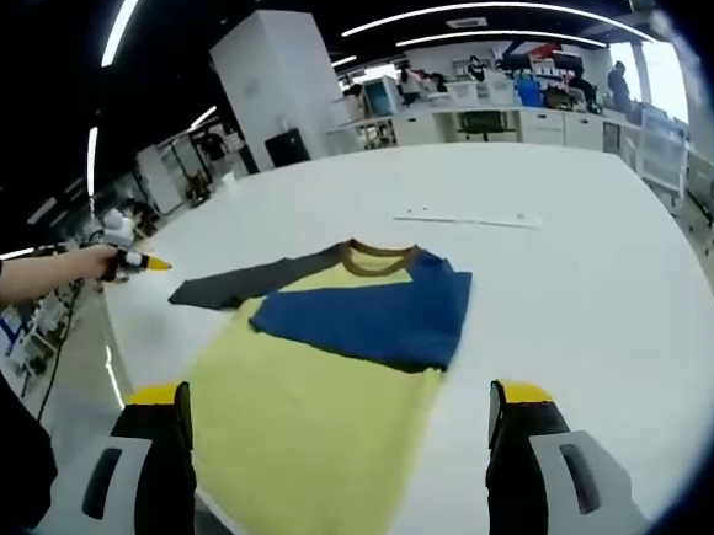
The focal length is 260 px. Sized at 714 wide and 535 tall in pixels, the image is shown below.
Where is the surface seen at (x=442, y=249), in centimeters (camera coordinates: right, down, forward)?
(13.9, -3.0, 40.8)

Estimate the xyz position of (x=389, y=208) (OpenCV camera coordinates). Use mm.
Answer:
(73, -132, 571)

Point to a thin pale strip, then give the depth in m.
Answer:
(468, 218), 0.457 m

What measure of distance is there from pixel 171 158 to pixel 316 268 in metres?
6.79

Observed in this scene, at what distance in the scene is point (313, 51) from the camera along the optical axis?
2.43m

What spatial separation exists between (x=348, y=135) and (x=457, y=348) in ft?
10.80

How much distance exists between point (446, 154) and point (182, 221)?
1366mm

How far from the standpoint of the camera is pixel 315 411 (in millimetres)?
244

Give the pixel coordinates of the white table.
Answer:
(566, 295)

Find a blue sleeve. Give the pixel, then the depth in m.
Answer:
(376, 314), 0.329 m

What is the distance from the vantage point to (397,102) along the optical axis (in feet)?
6.65

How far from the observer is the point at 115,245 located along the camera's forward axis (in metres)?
0.36

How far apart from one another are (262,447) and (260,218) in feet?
2.28

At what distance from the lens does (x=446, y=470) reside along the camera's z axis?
0.538ft

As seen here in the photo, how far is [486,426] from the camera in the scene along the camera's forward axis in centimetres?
18.4

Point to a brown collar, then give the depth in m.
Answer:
[378, 247], 0.461 m

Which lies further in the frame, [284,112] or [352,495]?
[284,112]

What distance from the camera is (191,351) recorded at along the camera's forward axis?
37.2cm

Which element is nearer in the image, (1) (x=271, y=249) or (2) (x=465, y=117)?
(1) (x=271, y=249)

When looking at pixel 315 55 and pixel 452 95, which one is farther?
pixel 315 55

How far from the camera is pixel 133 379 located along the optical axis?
0.34 meters
